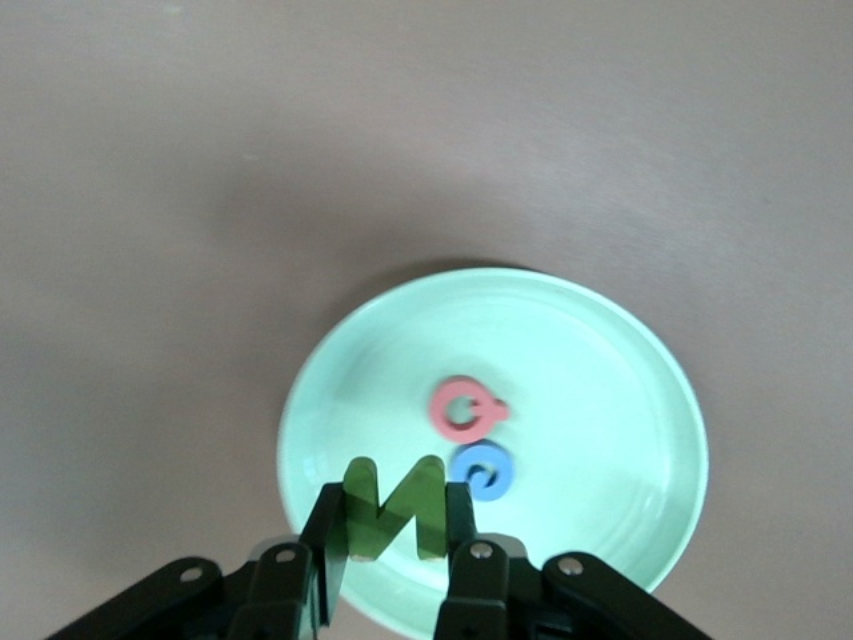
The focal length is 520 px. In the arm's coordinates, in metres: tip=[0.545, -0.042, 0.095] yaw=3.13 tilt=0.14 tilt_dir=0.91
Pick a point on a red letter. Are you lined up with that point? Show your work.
Red letter: pixel (465, 407)
Spot straight below the gripper: (395, 509)
Offset right in the picture ≈ 0.022 m
Offset up in the picture ≈ -0.004 m
Picture right, in the arm's axes = (cos(yaw), sin(yaw)) = (cos(3.13), sin(3.13)) = (-1.000, 0.012)
Picture up, in the arm's axes = (-sin(yaw), cos(yaw)) = (-0.012, -1.000)
Move = offset right · picture right + offset up · picture up = 0.022 · (-1.000, 0.012) + (-0.004) · (-0.012, -1.000) = (-0.022, 0.004) m
Target = tip + move = (0.545, -0.042) + (-0.022, 0.004) = (0.523, -0.038) m
Distance to move = √((-0.022)² + 0.004²) = 0.022 m
Lined up (within 0.02 m)? 0.022 ≥ 0.02, so no
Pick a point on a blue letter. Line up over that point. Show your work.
Blue letter: pixel (481, 472)
Spot straight below the gripper: (395, 509)
Offset right in the picture ≈ 0.029 m
Offset up in the picture ≈ -0.036 m (as if seen from straight overhead; perspective puts the point's pixel above the landing spot)
Picture right, in the arm's axes = (cos(yaw), sin(yaw)) = (cos(3.13), sin(3.13)) = (-1.000, 0.012)
Picture up, in the arm's axes = (-sin(yaw), cos(yaw)) = (-0.012, -1.000)
Move = offset right · picture right + offset up · picture up = 0.029 · (-1.000, 0.012) + (-0.036) · (-0.012, -1.000) = (-0.029, 0.036) m
Target = tip + move = (0.545, -0.042) + (-0.029, 0.036) = (0.516, -0.006) m
Distance to move = √((-0.029)² + 0.036²) = 0.046 m
Already lined up (within 0.02 m)? 0.046 ≥ 0.02, so no
